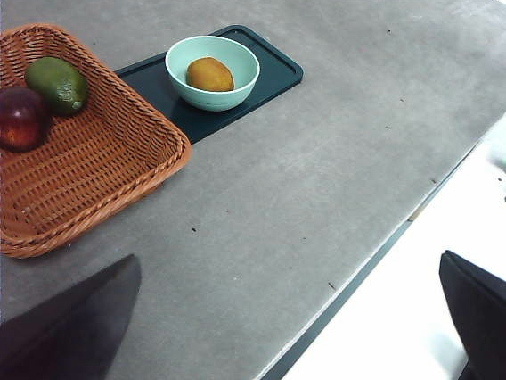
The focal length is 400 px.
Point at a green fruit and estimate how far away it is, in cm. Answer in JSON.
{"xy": [50, 76], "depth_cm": 45.3}
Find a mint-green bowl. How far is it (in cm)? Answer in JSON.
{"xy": [236, 56], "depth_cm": 57.1}
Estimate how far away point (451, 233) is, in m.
0.493
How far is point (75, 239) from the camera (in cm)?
40.3
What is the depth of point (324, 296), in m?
0.414
